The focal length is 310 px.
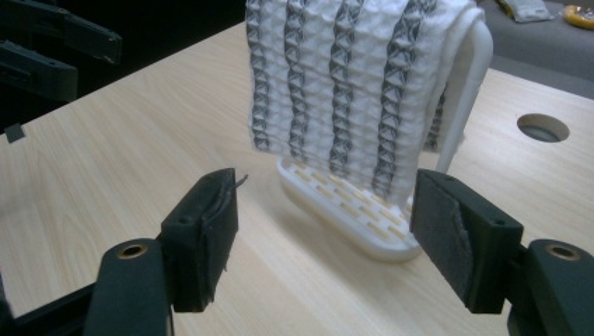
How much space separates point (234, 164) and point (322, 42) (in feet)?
0.695

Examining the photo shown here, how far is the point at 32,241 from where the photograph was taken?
0.313 meters

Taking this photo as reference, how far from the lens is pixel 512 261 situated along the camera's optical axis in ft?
0.218

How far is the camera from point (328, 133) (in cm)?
21.7

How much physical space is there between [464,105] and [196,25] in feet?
3.663

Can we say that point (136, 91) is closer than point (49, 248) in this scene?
No

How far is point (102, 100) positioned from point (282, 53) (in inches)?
16.11

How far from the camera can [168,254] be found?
0.218ft

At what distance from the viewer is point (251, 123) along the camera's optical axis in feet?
0.826

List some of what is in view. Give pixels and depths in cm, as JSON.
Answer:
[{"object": "cloth", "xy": [350, 84], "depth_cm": 18.0}]

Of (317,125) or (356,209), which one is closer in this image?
(317,125)

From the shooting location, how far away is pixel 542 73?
54.24 inches

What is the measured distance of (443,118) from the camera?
0.561 feet

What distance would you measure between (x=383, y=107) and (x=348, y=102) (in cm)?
2.5

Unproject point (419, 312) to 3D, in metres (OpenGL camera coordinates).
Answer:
(0.093, -0.110, -0.228)

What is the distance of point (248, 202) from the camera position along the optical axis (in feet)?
1.036

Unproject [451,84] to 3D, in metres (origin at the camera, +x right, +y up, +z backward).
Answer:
(0.079, 0.042, -0.154)

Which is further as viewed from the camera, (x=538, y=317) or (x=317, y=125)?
(x=317, y=125)
